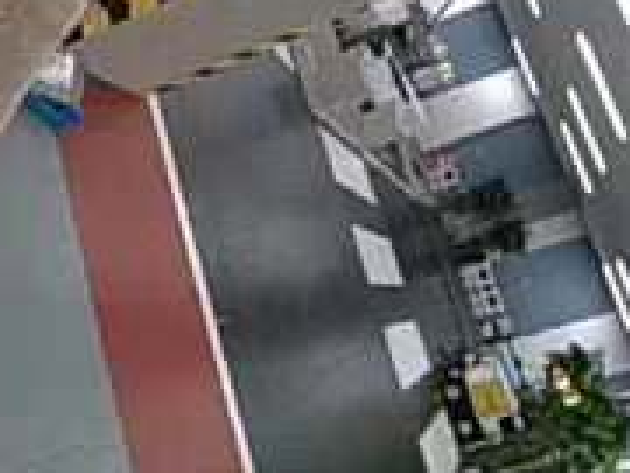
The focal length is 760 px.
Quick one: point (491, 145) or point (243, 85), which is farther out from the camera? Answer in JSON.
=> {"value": "point (491, 145)"}
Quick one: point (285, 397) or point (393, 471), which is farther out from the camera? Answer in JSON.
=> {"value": "point (393, 471)"}
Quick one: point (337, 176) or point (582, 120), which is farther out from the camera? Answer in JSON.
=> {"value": "point (582, 120)"}
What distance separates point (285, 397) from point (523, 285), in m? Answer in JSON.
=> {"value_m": 11.99}
